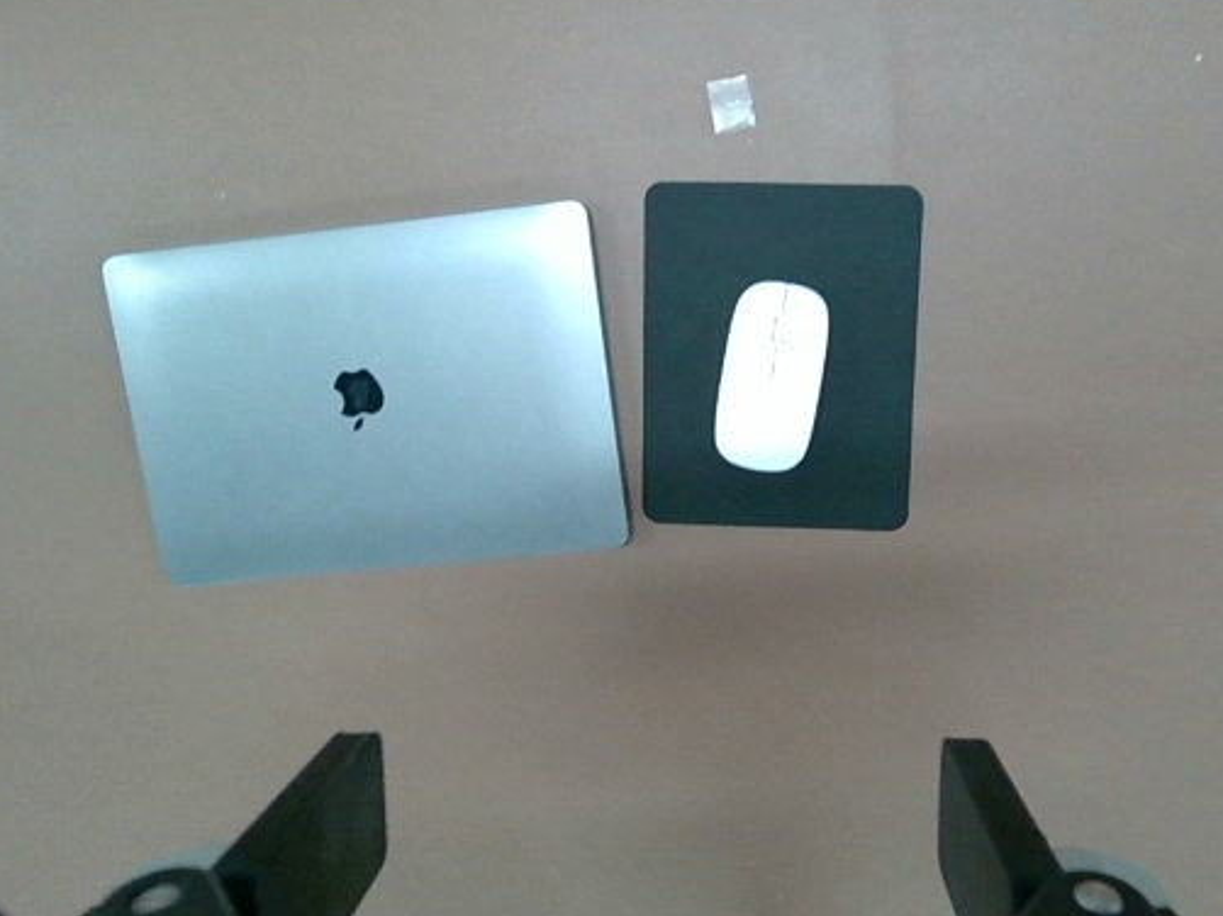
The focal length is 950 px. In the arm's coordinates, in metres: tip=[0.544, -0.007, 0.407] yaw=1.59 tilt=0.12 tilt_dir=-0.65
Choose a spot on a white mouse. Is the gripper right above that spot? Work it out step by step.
White mouse: at (775, 373)
Going straight down, the gripper lands at: (756, 384)
Gap right in the image: about 0.012 m
Gap up in the image: about 0.007 m
Image right, in the arm's axes = (cos(yaw), sin(yaw)) = (cos(1.59), sin(1.59)) = (-0.019, 1.000)
Image up, in the arm's axes = (-sin(yaw), cos(yaw)) = (-1.000, -0.019)
Move = gap right * image right + gap up * image up = 0.012 * (-0.019, 1.000) + 0.007 * (-1.000, -0.019) = (-0.007, 0.012) m
Target = tip + move = (0.544, -0.007) + (-0.007, 0.012) = (0.537, 0.005) m
Length of the move = sqrt((-0.007)^2 + 0.012^2) = 0.014 m
Lined up (within 0.02 m)? 0.014 < 0.02, so yes
